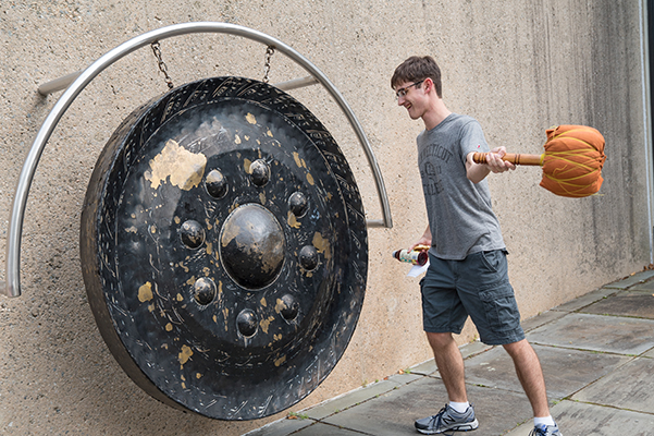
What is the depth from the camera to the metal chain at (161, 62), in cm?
229.5
